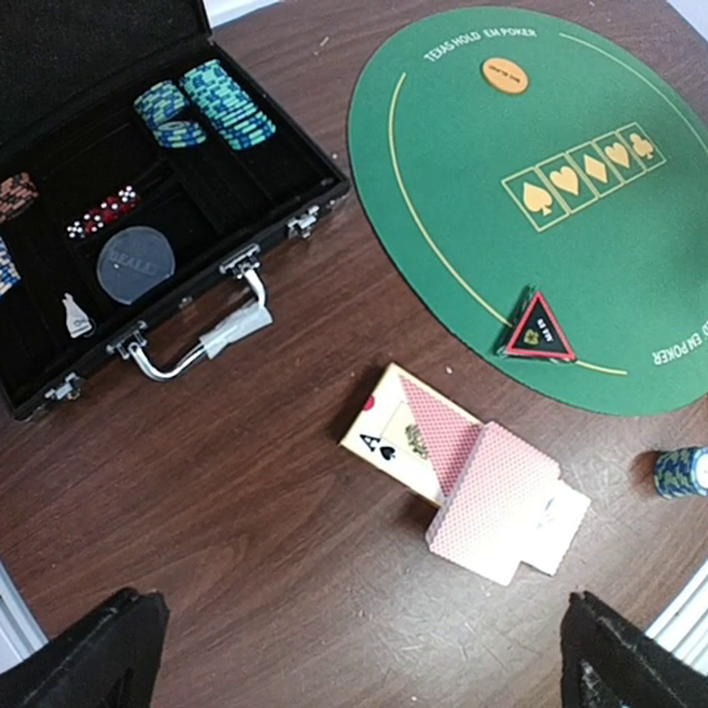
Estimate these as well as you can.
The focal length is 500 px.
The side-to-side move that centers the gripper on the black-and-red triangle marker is 14.1 centimeters right.
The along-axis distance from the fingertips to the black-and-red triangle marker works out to 27.9 centimeters.
